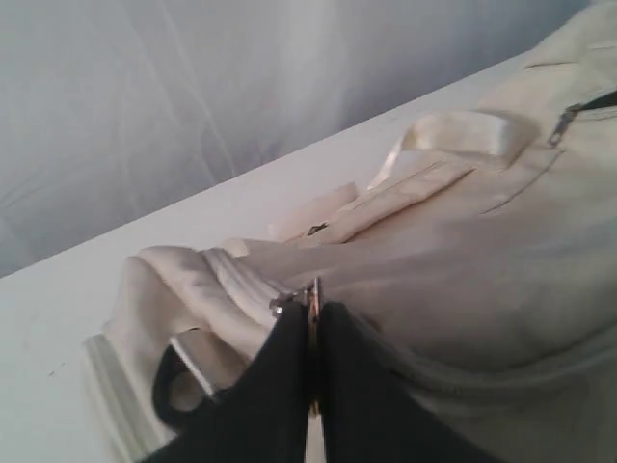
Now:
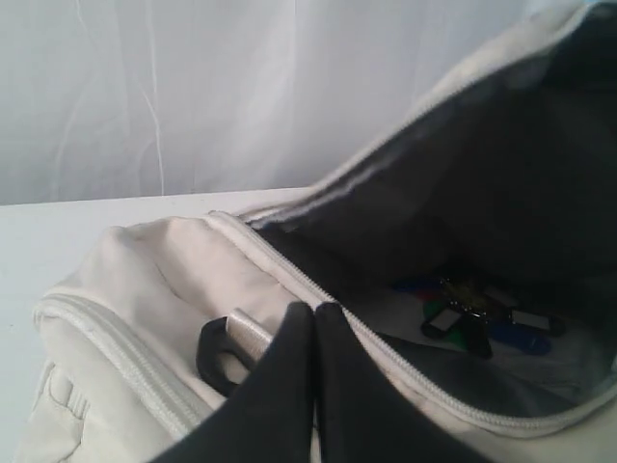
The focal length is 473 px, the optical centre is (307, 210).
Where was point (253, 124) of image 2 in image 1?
[300, 72]
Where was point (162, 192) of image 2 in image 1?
[233, 172]
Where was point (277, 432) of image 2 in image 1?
on the gripper
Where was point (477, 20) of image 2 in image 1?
out of view
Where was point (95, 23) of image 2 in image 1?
[105, 26]
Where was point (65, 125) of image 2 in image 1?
[118, 138]
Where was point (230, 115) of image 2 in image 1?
[273, 70]
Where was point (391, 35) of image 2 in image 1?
out of view
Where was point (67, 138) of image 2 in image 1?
[125, 149]
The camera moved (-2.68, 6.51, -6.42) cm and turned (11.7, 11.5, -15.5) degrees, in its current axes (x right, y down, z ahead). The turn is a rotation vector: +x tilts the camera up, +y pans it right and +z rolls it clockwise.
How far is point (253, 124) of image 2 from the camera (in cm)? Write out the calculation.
Match in image 1: (300, 72)
Lens distortion: small
Without the rotation = (300, 72) rotated by (-11.7, -11.5, 15.5) degrees = (230, 160)
Shift in y = 160 − 124 = 36 px
Pixels from centre = 160 − 210 = -50 px
Depth = (focal length × move down − pixels from centre × move ahead) ÷ shift = (473 × 6.51 − (-50) × (-6.42)) ÷ 36 = (3079.23 − 321) ÷ 36 = 2758.23 ÷ 36 = 76.6 cm
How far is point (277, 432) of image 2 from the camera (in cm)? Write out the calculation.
Match in image 1: it moves with the camera, so can't triangulate
Estimated depth ≈ 6.5 cm
